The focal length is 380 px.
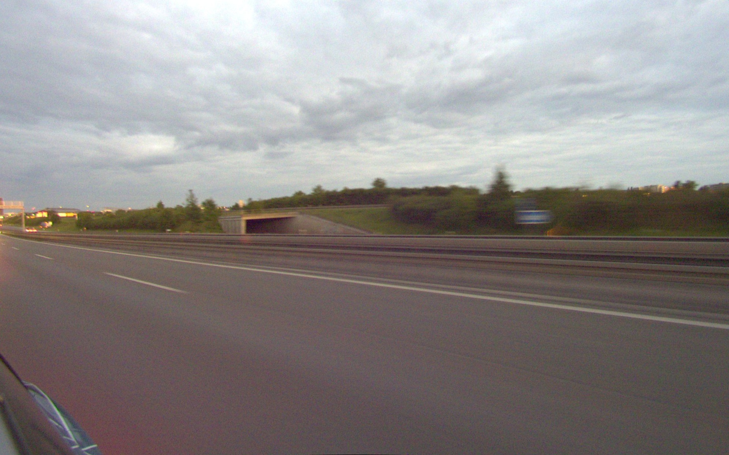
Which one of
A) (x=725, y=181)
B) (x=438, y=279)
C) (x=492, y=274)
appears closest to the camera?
(x=438, y=279)

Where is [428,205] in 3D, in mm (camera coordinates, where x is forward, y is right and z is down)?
(62931, 11502, -3387)

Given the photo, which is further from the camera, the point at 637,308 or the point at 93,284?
the point at 93,284

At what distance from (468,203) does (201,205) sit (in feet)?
180

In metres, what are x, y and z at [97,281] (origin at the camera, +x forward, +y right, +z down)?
(11.83, -8.15, 1.67)

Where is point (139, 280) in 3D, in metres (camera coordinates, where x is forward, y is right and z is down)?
(11.69, -6.78, 1.63)

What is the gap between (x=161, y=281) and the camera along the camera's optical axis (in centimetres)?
1142

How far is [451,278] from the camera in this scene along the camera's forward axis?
35.3 ft

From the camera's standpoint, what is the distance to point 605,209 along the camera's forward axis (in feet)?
141

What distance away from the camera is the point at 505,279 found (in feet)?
34.3

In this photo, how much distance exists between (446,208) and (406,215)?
10.3 metres

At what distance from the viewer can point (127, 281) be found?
1157 centimetres

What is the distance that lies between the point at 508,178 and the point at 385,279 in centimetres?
4907

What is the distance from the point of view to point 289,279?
11.4 metres

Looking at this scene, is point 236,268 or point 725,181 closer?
point 236,268

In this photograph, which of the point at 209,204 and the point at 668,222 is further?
the point at 209,204

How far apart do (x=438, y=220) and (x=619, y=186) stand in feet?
77.8

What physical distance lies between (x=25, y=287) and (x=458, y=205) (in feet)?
164

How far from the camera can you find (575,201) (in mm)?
42776

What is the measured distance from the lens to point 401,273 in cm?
1172

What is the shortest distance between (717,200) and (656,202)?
14.7ft

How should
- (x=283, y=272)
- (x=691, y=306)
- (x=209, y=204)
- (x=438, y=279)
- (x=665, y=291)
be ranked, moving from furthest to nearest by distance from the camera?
(x=209, y=204), (x=283, y=272), (x=438, y=279), (x=665, y=291), (x=691, y=306)

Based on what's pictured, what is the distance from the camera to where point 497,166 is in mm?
56009
